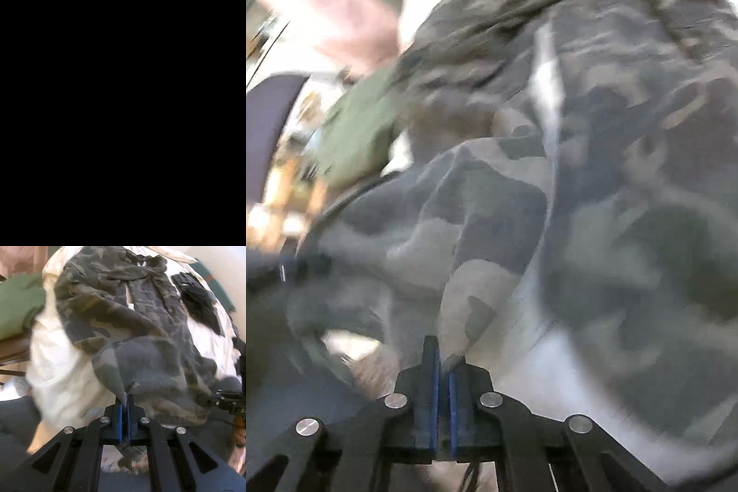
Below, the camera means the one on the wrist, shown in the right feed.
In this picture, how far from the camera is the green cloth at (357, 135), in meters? 0.454 m
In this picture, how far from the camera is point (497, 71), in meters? 0.308 m
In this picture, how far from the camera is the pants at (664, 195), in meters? 0.190 m
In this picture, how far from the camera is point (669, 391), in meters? 0.150 m
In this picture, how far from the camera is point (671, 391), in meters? 0.149 m
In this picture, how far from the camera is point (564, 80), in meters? 0.258 m
